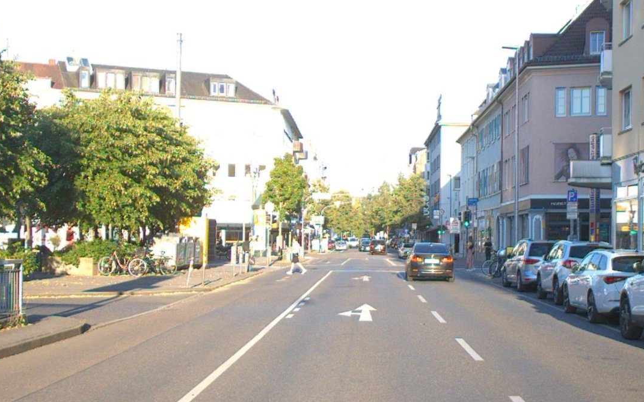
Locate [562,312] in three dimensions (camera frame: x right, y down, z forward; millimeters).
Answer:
(5397, 2383, 21400)

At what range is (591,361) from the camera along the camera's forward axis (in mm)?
12350

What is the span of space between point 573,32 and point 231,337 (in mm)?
45556

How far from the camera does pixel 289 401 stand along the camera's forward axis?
9.22 meters

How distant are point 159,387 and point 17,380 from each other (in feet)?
6.60

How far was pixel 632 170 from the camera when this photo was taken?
3362 centimetres

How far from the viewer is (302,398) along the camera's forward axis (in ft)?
30.8

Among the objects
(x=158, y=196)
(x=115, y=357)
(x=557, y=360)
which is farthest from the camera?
(x=158, y=196)

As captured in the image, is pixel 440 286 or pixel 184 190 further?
pixel 184 190

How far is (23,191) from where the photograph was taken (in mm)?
32611

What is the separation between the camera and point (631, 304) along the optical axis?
15.9 m

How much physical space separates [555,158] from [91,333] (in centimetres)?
4148

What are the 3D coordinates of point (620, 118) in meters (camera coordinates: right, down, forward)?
(11.10, -2.95, 35.59)

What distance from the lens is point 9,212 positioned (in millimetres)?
31380

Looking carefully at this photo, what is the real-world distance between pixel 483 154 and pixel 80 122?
154 feet

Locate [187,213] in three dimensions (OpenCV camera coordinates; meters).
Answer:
(-6.70, 0.62, 49.49)

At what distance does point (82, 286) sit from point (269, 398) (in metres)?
22.7

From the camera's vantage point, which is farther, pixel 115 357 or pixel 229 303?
pixel 229 303

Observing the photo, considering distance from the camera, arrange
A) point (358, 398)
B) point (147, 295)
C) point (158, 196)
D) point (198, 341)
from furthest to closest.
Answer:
1. point (158, 196)
2. point (147, 295)
3. point (198, 341)
4. point (358, 398)

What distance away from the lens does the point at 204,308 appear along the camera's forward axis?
2376 cm

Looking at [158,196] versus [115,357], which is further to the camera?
[158,196]

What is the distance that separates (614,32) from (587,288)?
1922cm

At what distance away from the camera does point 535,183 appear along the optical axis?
181ft
